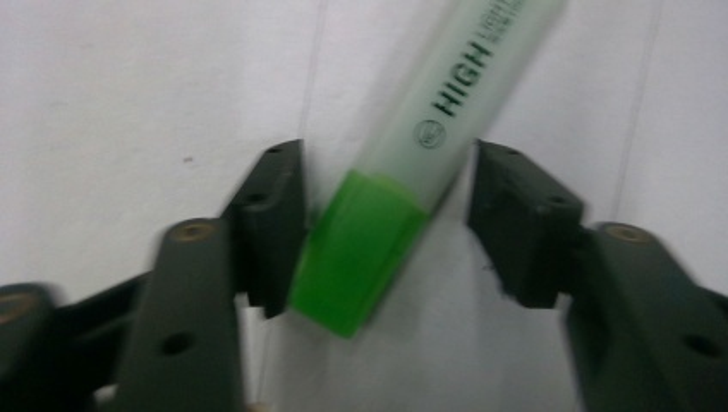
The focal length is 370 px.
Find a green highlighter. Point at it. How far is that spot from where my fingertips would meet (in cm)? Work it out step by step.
Where the fingertips would meet: at (380, 190), depth ≈ 10.8 cm
Green highlighter: at (411, 160), depth ≈ 9.2 cm
Ahead = object depth - fingertip depth = 9.2 - 10.8 = -1.6 cm
Right of the fingertips ≈ 0.7 cm
Down from the fingertips ≈ -0.7 cm
Total distance = sqrt(ahead^2 + right^2 + down^2) = sqrt((-1.6)^2 + 0.7^2 + (-0.7)^2) = 1.9 cm
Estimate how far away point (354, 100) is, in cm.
10.4
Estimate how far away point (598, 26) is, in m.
0.104
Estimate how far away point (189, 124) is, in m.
0.103
